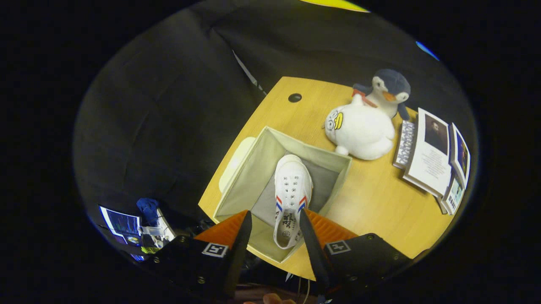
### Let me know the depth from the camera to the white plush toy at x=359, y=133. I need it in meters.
0.276 m

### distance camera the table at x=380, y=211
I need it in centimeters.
27.1 cm

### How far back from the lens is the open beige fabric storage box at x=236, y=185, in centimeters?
30.1 cm

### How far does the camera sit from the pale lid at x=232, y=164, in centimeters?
53.4 cm

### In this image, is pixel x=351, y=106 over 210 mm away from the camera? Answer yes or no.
Yes

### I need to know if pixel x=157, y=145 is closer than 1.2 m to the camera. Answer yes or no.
Yes

